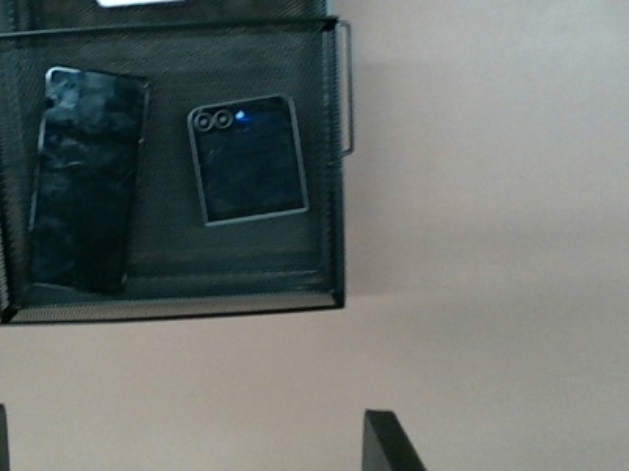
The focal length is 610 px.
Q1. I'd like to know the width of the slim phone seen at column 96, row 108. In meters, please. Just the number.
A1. 0.071

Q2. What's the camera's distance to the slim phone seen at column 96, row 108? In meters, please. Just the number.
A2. 0.419

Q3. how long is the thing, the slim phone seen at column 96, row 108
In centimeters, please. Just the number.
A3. 15.6

